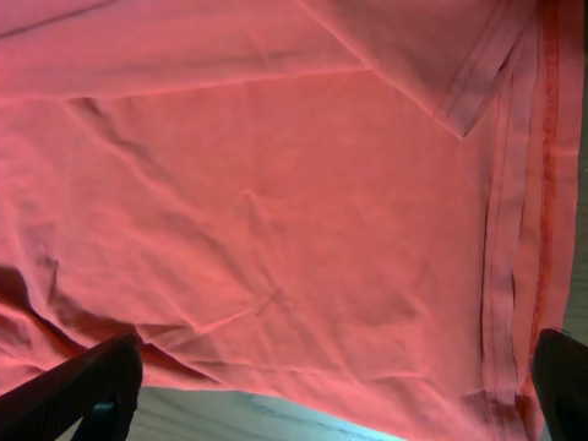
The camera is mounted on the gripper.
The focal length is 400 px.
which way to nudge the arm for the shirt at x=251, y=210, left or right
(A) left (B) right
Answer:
A
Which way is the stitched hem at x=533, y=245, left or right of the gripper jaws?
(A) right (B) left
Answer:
A
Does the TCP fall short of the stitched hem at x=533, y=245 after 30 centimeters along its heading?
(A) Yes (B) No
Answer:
B
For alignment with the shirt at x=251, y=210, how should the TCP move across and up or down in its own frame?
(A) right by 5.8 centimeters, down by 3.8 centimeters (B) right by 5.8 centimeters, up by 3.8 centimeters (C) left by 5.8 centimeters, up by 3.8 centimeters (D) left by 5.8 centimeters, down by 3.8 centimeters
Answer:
D
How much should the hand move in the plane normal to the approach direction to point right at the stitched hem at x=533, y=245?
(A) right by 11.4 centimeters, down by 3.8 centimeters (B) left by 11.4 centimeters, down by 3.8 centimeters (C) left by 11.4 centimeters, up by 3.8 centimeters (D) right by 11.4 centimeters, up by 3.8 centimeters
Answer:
A
